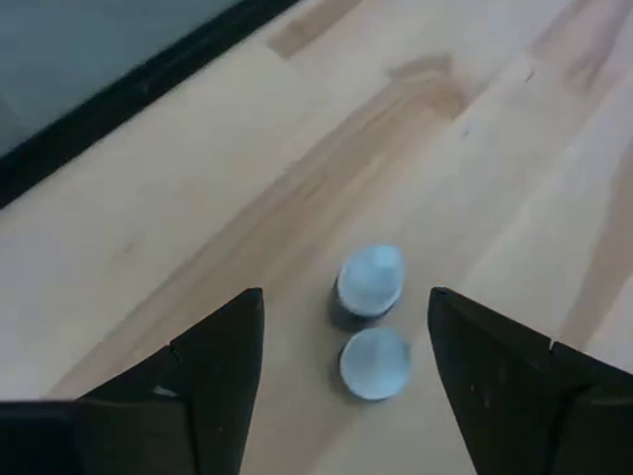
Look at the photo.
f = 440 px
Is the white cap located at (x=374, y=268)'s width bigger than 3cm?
no
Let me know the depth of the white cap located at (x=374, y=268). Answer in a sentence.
From the viewpoint of this photo, the white cap located at (x=374, y=268) is 113mm away.
